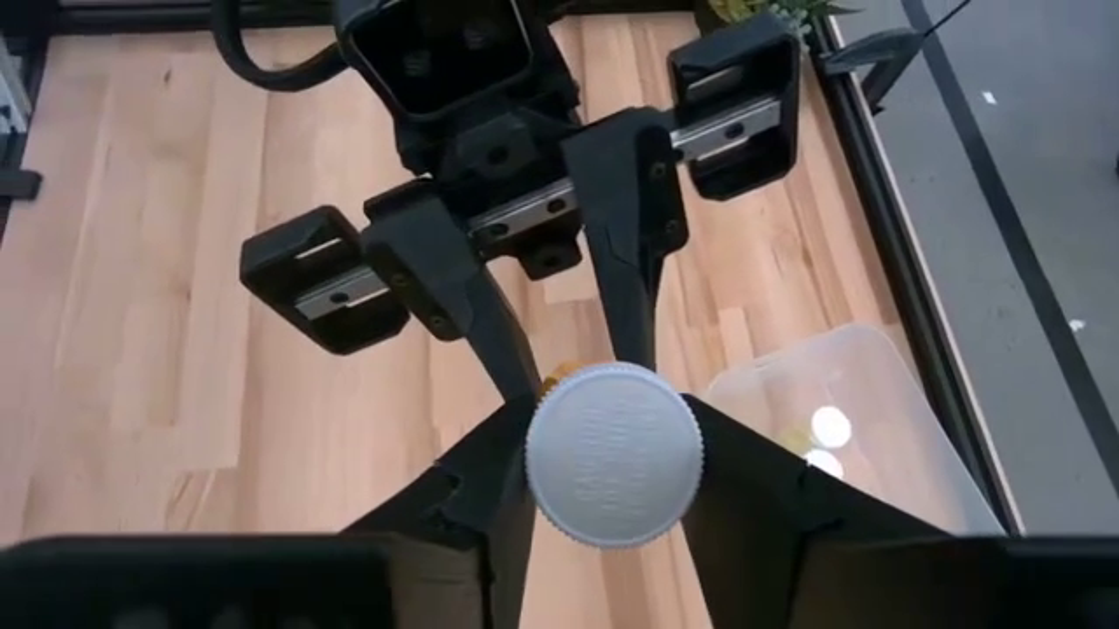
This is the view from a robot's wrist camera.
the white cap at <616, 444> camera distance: 8.2 cm
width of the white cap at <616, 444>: 2.5 cm
